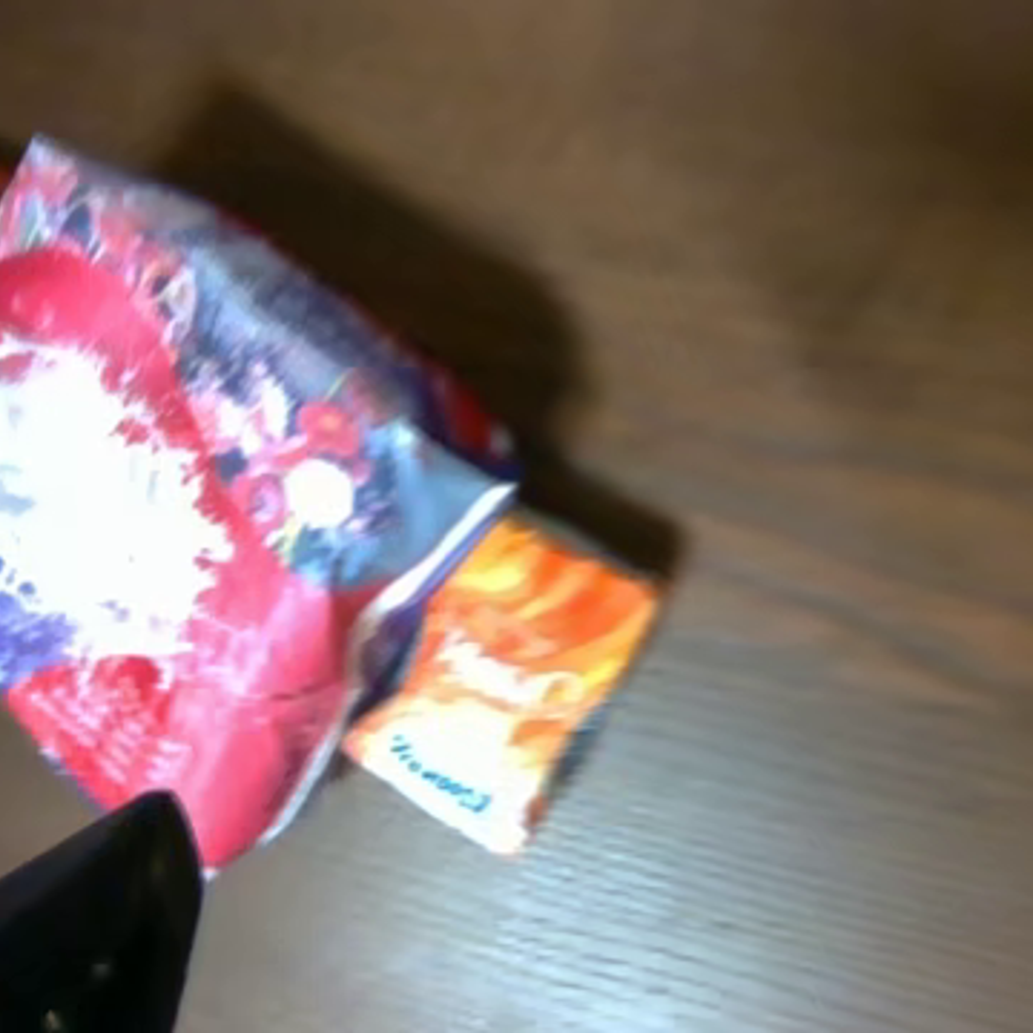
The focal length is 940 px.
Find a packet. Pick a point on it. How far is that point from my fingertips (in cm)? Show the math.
Where the fingertips would meet: pixel (618, 854), depth ≈ 9.5 cm
Packet: pixel (535, 615), depth ≈ 21.2 cm
Ahead = object depth - fingertip depth = 21.2 - 9.5 = 11.7 cm
Right of the fingertips ≈ -1.9 cm
Down from the fingertips ≈ -1.2 cm
Distance = √(ahead² + right² + down²) = √(11.7² + (-1.9)² + (-1.2)²) = 11.9 cm
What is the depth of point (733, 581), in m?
0.235
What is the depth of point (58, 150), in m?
0.209
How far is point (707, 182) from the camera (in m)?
0.232
